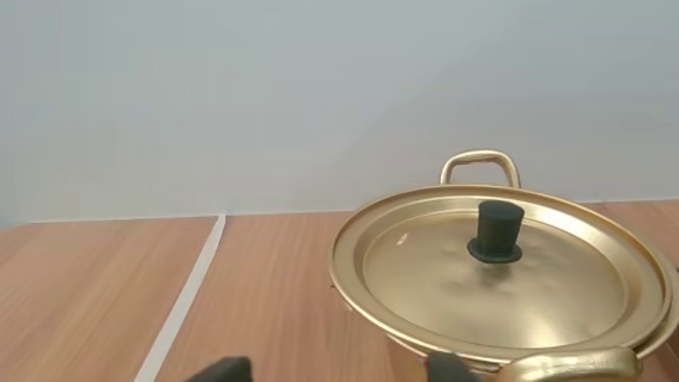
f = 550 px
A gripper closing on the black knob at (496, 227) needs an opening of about 2.1 cm.
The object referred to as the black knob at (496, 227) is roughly 3.2 cm long.
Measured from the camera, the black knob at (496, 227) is 26.7 cm away.
